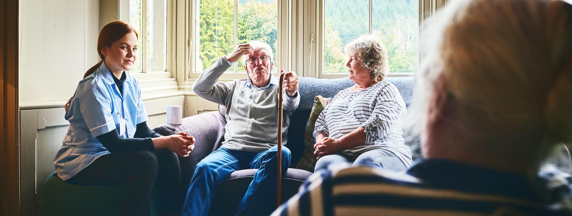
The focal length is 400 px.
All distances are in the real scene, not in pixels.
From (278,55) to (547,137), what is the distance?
9.34 feet

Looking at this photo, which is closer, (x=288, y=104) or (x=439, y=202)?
(x=439, y=202)

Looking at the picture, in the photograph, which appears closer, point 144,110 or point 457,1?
point 457,1

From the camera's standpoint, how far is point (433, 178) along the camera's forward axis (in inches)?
17.4

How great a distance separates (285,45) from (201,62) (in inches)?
30.3

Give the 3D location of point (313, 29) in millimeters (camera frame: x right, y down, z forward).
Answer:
(219, -626, 3182)

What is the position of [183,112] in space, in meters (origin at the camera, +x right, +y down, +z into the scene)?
(-0.85, 0.04, 3.31)

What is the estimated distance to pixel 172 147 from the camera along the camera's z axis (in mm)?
2008

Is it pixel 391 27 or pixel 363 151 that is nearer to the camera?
pixel 363 151

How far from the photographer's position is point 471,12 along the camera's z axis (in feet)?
1.44

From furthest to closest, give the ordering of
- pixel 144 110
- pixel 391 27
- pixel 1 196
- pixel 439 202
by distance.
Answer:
pixel 391 27 > pixel 144 110 > pixel 1 196 > pixel 439 202

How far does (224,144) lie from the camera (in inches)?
95.7

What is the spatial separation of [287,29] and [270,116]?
1.02 metres

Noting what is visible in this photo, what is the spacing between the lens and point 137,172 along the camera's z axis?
1.83 metres

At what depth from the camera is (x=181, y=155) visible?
2104mm

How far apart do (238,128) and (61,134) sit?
97 centimetres

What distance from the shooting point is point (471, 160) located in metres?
0.46

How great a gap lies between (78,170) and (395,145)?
62.5 inches

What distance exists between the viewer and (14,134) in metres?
1.85

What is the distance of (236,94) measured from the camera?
2580mm

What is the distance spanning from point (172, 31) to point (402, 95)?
6.54 ft

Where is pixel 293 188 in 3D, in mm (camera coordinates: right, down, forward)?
(41, 411, 2035)

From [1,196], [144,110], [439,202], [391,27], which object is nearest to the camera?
[439,202]
